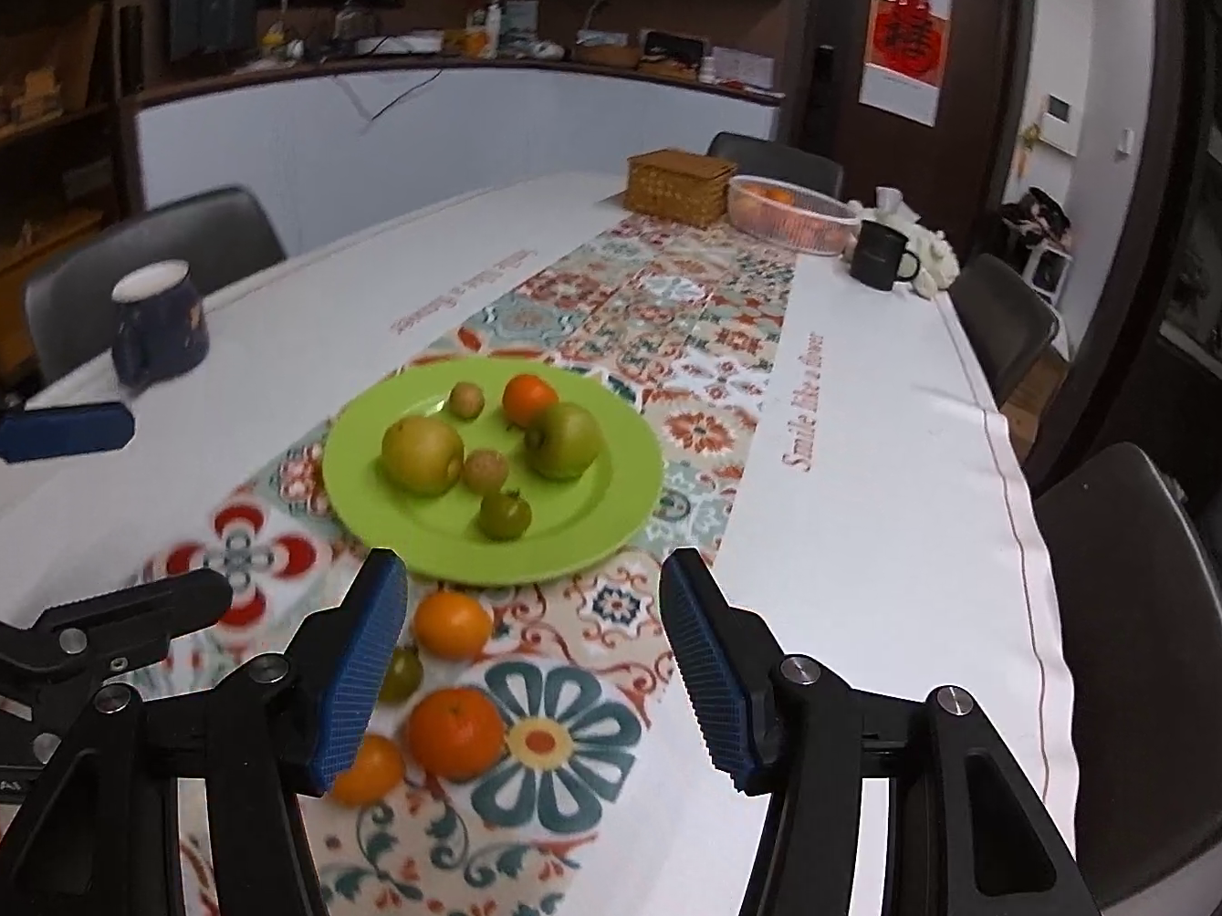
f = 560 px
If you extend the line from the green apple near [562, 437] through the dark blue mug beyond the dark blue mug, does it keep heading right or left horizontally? left
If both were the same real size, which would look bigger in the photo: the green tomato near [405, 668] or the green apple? the green tomato
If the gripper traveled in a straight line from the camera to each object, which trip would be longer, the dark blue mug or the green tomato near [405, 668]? the dark blue mug
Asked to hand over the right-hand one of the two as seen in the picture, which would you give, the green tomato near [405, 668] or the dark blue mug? the green tomato
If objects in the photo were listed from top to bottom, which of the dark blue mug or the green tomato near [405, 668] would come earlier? the dark blue mug
